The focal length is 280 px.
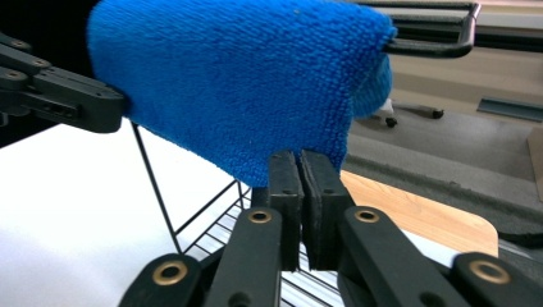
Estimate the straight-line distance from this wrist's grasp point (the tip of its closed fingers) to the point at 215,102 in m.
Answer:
0.055

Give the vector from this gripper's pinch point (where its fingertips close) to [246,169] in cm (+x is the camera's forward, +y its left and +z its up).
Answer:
(3.4, 2.2, -0.2)

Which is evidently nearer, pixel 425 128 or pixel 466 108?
pixel 466 108

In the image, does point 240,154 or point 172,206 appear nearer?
point 240,154

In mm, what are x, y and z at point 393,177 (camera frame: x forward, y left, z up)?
(1360, -602, -118)

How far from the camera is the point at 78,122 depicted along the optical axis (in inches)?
6.02

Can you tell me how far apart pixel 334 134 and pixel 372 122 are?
1808 mm

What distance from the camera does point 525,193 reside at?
4.037ft

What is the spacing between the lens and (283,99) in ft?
0.398

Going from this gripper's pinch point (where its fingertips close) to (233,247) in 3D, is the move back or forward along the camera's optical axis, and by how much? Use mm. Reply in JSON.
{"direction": "back", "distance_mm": 57}

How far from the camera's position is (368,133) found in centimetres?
169.5

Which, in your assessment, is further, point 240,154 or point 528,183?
point 528,183

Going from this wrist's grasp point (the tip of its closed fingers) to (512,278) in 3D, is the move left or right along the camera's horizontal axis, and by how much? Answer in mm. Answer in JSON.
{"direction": "right", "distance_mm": 35}

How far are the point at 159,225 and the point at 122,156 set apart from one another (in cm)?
20.0

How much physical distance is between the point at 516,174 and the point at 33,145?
6.042 feet

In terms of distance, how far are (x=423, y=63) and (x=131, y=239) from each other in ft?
4.174

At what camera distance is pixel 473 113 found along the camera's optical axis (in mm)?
1172

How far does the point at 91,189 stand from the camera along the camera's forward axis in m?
0.431

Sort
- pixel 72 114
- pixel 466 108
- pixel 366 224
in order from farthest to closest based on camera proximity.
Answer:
1. pixel 466 108
2. pixel 72 114
3. pixel 366 224

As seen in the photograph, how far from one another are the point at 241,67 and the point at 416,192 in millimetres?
1347

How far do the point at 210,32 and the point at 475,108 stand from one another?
4.494 ft

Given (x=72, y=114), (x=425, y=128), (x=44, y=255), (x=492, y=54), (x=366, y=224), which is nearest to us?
(x=366, y=224)

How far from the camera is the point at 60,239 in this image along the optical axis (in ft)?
1.168

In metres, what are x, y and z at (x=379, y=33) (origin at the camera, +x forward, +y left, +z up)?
(0.101, -0.039, 0.043)

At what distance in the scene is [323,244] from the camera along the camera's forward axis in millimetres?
74

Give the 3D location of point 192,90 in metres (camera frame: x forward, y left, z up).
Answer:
(0.141, 0.040, 0.032)

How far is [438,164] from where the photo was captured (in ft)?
4.672
